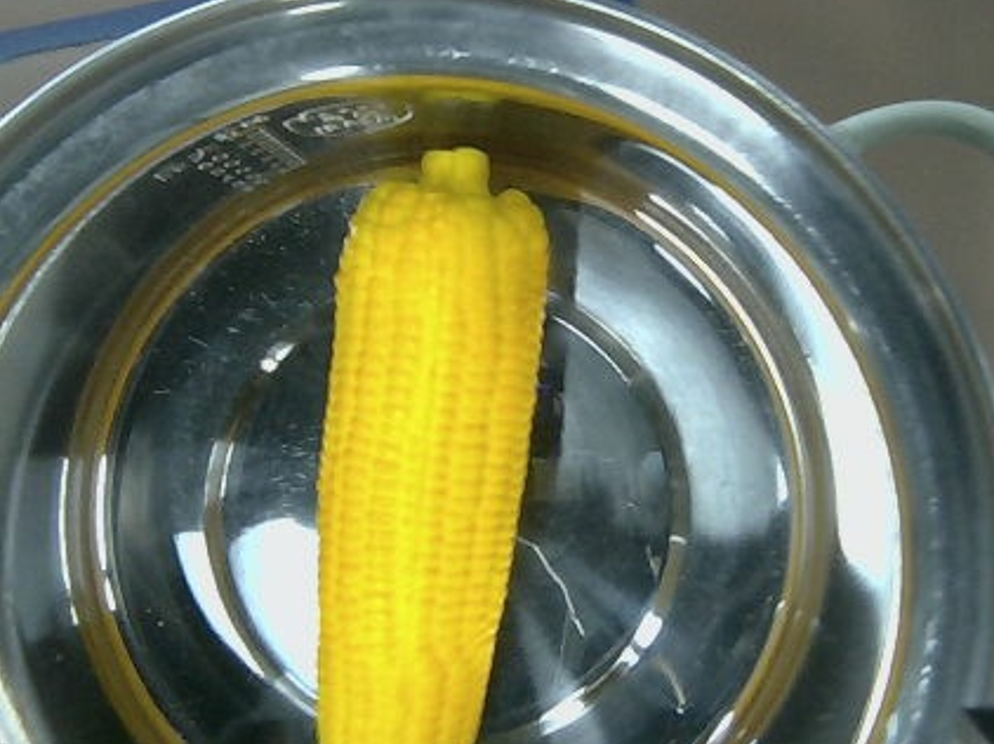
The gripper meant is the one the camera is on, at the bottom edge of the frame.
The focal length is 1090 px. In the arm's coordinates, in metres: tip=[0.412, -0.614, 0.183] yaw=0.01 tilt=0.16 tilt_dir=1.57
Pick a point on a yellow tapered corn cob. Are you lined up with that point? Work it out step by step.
Yellow tapered corn cob: at (441, 283)
Going straight down, the gripper lands at: (580, 581)
Gap right in the image ~ -0.031 m
Gap up in the image ~ 0.076 m
Image right, in the arm's axes = (cos(yaw), sin(yaw)) = (cos(0.01), sin(0.01)) = (1.000, 0.010)
Image up, in the arm's axes = (-sin(yaw), cos(yaw)) = (-0.010, 1.000)
Move = gap right * image right + gap up * image up = -0.031 * (1.000, 0.010) + 0.076 * (-0.010, 1.000) = (-0.032, 0.076) m
New position = tip + move = (0.412, -0.614) + (-0.032, 0.076) = (0.380, -0.538) m
Length of the move = sqrt((-0.032)**2 + 0.076**2) = 0.082 m
Lined up (within 0.02 m)? 0.082 >= 0.02, so no
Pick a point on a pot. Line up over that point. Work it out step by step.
Pot: at (60, 545)
Going straight down, the gripper lands at: (580, 581)
Gap right in the image ~ -0.129 m
Gap up in the image ~ 0.017 m
Image right, in the arm's axes = (cos(yaw), sin(yaw)) = (cos(0.01), sin(0.01)) = (1.000, 0.010)
Image up, in the arm's axes = (-sin(yaw), cos(yaw)) = (-0.010, 1.000)
Move = gap right * image right + gap up * image up = -0.129 * (1.000, 0.010) + 0.017 * (-0.010, 1.000) = (-0.129, 0.016) m
New position = tip + move = (0.412, -0.614) + (-0.129, 0.016) = (0.283, -0.598) m
Length of the move = sqrt((-0.129)**2 + 0.016**2) = 0.130 m
Lined up before moving (within 0.02 m)? 0.130 >= 0.02, so no
